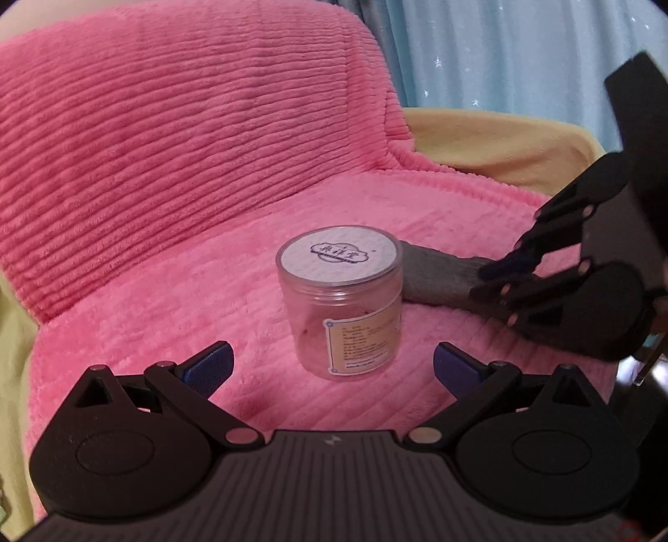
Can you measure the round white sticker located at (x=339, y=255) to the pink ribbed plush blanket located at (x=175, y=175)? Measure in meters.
0.329 m
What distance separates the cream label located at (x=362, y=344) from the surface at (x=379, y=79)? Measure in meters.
It comes to 0.675 m.
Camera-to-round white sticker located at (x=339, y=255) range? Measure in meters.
The round white sticker located at (x=339, y=255) sits about 0.215 m away.
